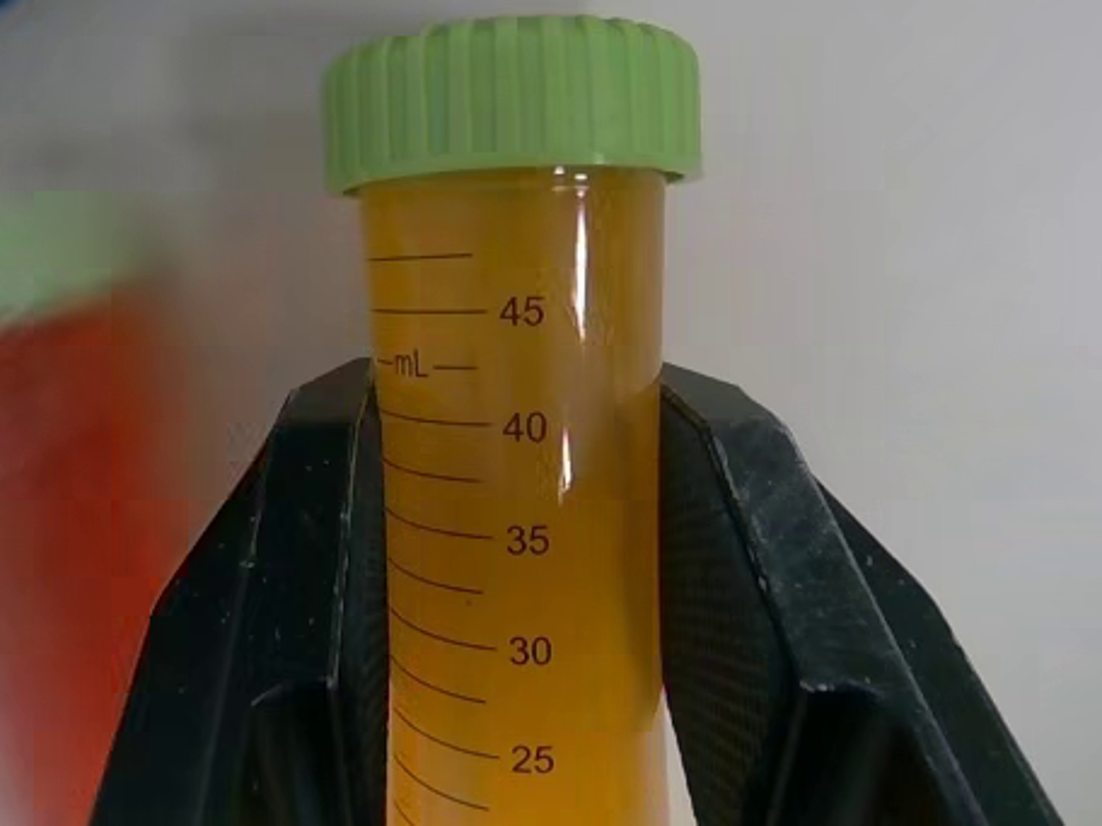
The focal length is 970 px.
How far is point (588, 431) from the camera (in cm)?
8.0
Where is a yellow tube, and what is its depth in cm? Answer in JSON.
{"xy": [513, 281], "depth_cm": 7.9}
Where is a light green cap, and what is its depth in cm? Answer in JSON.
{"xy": [508, 90], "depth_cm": 7.5}
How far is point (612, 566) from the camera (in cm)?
8.2
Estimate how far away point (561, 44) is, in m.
0.075
